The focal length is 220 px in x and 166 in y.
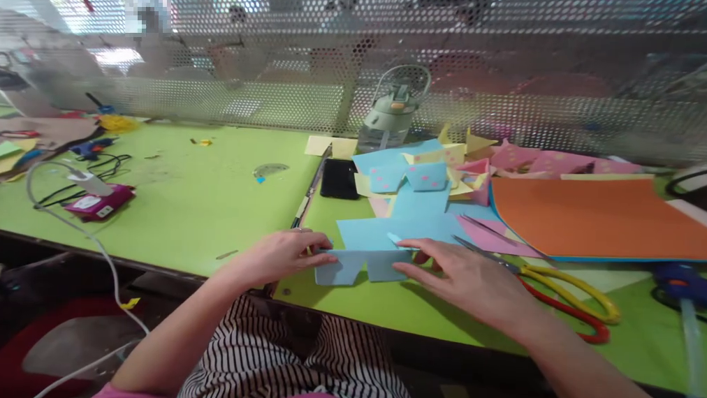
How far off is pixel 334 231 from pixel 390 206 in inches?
5.37

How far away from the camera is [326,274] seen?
0.288 metres

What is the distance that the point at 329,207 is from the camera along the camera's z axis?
0.424 meters

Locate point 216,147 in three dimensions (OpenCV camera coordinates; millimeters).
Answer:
(-363, -189, 535)

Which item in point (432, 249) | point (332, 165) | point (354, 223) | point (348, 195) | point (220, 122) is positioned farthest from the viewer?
point (220, 122)

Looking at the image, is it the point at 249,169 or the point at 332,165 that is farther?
the point at 332,165

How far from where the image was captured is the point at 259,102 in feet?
2.620

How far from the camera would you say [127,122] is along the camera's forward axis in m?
0.565

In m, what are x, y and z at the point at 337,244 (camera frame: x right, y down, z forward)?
(-0.026, 0.097, 0.354)

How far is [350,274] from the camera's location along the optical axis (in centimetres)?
29.5

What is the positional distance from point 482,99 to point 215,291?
109.4cm

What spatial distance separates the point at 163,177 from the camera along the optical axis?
0.409m

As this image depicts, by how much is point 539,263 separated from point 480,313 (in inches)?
9.07

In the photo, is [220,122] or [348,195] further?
[220,122]

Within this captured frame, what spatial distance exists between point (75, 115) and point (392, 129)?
103.9 cm

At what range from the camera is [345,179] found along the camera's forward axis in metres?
0.495

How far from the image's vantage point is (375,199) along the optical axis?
0.465 m

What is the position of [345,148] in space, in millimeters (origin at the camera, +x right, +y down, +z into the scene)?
(-22, -160, 563)

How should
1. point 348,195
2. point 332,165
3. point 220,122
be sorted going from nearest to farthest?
point 348,195 → point 332,165 → point 220,122

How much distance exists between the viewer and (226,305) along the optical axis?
0.609 ft

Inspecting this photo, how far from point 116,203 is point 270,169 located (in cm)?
32.4

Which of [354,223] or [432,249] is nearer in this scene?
[432,249]

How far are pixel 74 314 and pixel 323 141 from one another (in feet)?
3.538
